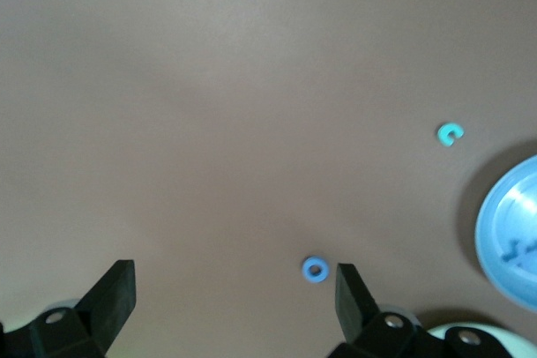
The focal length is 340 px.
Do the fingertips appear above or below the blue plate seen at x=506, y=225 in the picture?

below

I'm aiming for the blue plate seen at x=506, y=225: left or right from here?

right

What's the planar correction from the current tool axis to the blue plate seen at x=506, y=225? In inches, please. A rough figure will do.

12 in right, 2 in down

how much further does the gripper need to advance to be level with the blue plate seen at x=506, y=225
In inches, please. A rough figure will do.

9 in

